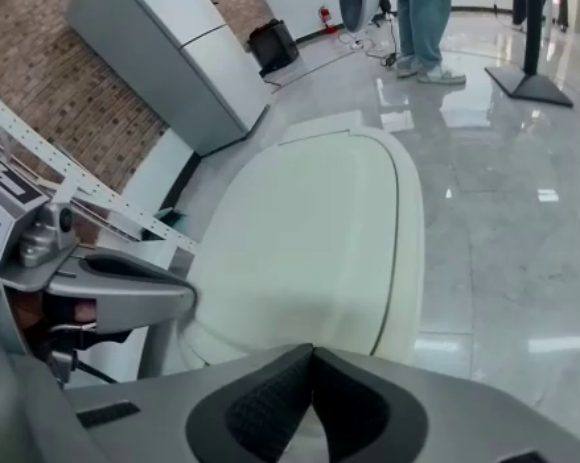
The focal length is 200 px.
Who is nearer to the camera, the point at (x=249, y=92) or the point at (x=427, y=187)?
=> Weighing the point at (x=249, y=92) against the point at (x=427, y=187) for camera distance, the nearer is the point at (x=427, y=187).
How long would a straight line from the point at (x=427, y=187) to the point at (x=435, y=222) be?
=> The straight-line distance between the point at (x=427, y=187) and the point at (x=435, y=222) is 12.7 cm.
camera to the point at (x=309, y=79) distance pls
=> The camera sees the point at (x=309, y=79) at a depth of 142.4 cm.
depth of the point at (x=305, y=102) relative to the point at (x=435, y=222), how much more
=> Taking the point at (x=435, y=222) as the reference, the point at (x=305, y=102) is farther away by 74.1 cm.
